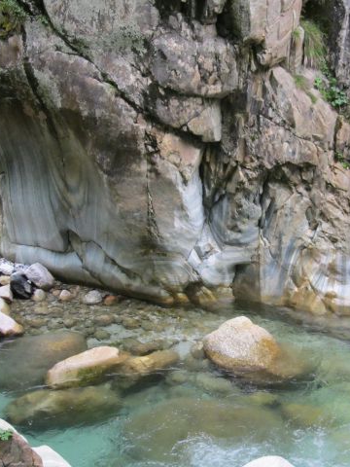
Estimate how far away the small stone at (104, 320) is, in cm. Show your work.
Edges: (93, 321), (114, 318)
True span ≈ 26.4 cm
Span in the image = √((114 − 93)² + (321 − 318)²) = 21 px
Focal length ≈ 520 px
Distance from the camera = focal length × true span / span in the image = 520 × 26.4 / 21 = 653.7 cm
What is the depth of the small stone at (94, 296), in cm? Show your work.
Edges: (82, 297), (103, 297)
True span ≈ 27.3 cm
Span in the image = 103 − 82 = 21 px
Distance from the camera = focal length × true span / span in the image = 520 × 27.3 / 21 = 676.0 cm
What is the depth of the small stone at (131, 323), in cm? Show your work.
Edges: (121, 323), (140, 323)
True span ≈ 22.6 cm
Span in the image = 140 − 121 = 19 px
Distance from the camera = focal length × true span / span in the image = 520 × 22.6 / 19 = 618.5 cm
